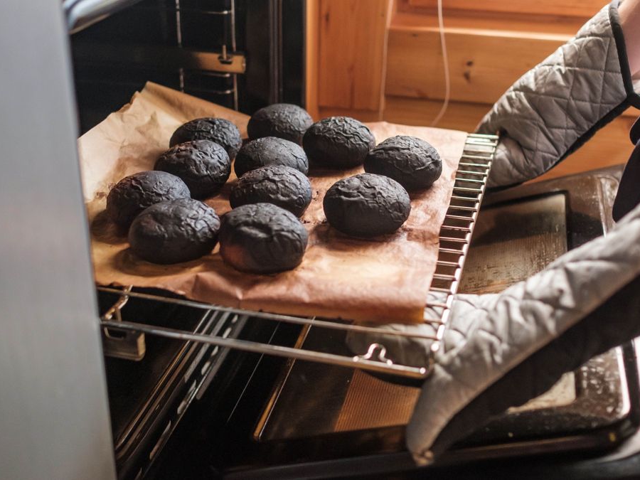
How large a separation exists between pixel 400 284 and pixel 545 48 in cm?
88

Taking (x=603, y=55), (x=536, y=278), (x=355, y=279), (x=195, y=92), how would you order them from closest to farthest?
(x=536, y=278) < (x=355, y=279) < (x=603, y=55) < (x=195, y=92)

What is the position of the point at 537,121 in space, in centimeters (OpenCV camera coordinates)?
(37, -20, 117)

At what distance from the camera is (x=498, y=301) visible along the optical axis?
728mm

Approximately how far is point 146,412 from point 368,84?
0.93 metres

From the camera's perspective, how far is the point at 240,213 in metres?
0.90

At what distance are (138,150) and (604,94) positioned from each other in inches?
30.5

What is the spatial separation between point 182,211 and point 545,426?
0.51 m

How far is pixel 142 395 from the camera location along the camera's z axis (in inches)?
38.0

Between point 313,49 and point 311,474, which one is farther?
point 313,49

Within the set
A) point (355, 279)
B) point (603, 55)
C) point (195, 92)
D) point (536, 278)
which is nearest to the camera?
point (536, 278)

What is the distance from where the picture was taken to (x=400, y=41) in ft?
5.09

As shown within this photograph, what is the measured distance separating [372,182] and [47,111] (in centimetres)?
52

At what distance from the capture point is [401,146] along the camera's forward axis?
1.12 meters

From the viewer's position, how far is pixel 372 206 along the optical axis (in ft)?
3.12

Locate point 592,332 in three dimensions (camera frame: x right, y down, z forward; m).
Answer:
(0.25, 0.09, 0.65)

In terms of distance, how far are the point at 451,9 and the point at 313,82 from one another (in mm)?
371

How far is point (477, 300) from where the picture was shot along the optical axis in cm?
83

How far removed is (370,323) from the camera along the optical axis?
0.81 meters

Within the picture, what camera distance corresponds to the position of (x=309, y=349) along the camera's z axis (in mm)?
998

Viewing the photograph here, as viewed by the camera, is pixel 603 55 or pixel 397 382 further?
pixel 603 55

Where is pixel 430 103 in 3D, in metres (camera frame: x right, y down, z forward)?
(0.26, -0.32, 1.62)

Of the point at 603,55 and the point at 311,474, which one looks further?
the point at 603,55
